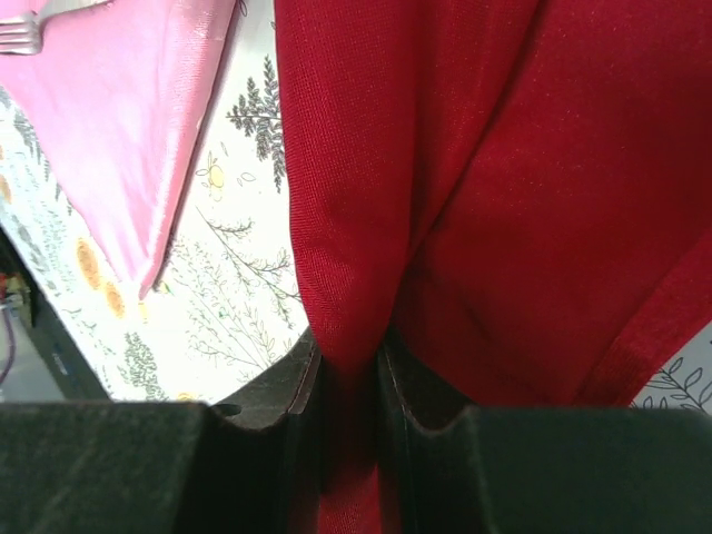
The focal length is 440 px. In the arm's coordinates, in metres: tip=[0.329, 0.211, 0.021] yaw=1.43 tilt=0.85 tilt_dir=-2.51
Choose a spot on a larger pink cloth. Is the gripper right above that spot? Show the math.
Larger pink cloth: at (117, 88)
Spot straight below the gripper: (353, 327)
Gap right in the picture: about -0.153 m
Gap up in the picture: about 0.085 m
Picture right, in the arm's axes = (cos(yaw), sin(yaw)) = (cos(1.43), sin(1.43)) = (0.140, 0.990)
Picture up, in the arm's axes = (-sin(yaw), cos(yaw)) = (-0.990, 0.140)
Move = gap right * picture right + gap up * picture up = -0.153 * (0.140, 0.990) + 0.085 * (-0.990, 0.140) = (-0.106, -0.140) m
Goal = tip + move = (0.329, 0.211) + (-0.106, -0.140) = (0.223, 0.071) m
Distance to move = sqrt((-0.106)^2 + (-0.140)^2) = 0.176 m
Lined up (within 0.02 m)? 0.176 >= 0.02, so no
